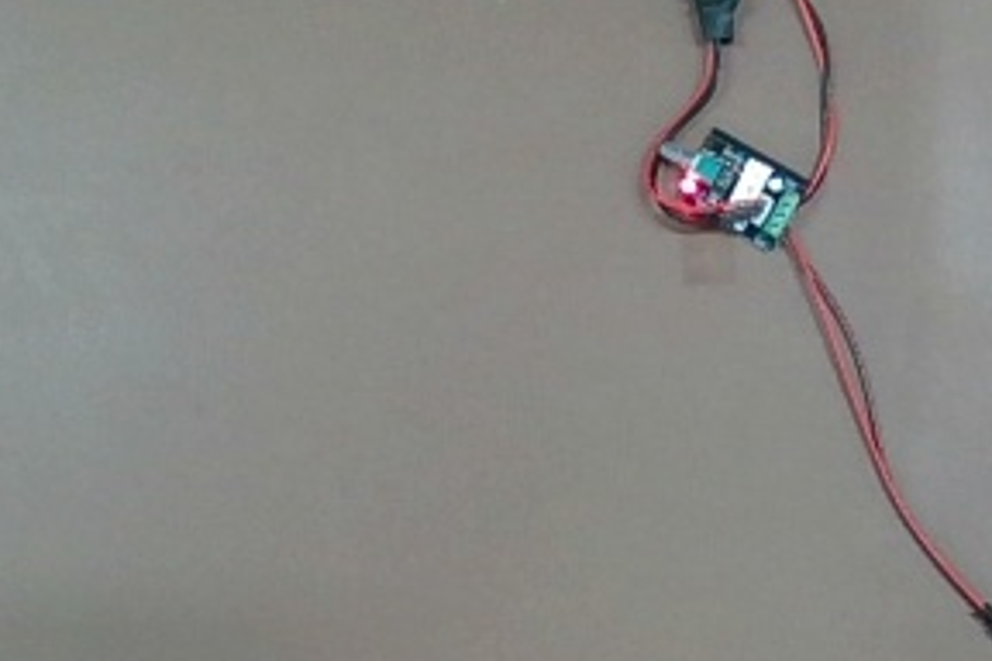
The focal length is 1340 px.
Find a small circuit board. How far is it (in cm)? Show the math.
Location: (735, 184)
Endpoints: (684, 155), (790, 218)
Size in pixels = sqrt((790 - 684)**2 + (218 - 155)**2) = 123 px
Actual size ~ 5.4 cm
Distance = focal length * actual size / size in pixels = 1340 * 5.4 / 123 = 58.8 cm
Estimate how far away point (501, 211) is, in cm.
58.7
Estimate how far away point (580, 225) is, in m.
0.588
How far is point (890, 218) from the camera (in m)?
0.591
